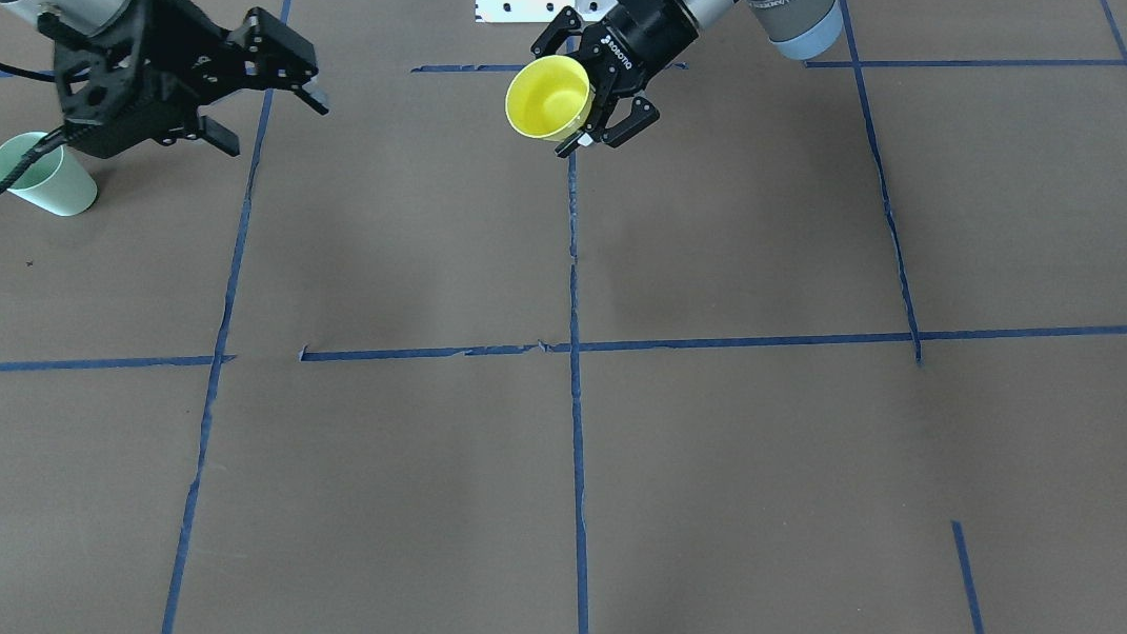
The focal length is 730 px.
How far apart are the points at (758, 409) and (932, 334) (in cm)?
23.3
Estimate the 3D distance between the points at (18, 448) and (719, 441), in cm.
74.2
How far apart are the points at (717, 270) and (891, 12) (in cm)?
50.3
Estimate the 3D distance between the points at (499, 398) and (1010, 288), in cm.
62.7
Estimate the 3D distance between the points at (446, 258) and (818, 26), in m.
0.490
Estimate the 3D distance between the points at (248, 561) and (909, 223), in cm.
83.8
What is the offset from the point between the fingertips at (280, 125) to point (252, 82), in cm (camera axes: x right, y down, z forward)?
1.3, -2.0, -7.3
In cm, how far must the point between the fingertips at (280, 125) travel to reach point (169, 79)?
12.5
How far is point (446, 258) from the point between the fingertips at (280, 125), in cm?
27.9
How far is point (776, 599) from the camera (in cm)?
73.5
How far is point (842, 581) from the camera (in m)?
0.747
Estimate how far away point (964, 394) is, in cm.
83.2
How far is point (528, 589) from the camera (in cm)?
72.9
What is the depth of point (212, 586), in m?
0.722
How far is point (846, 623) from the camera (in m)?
0.728
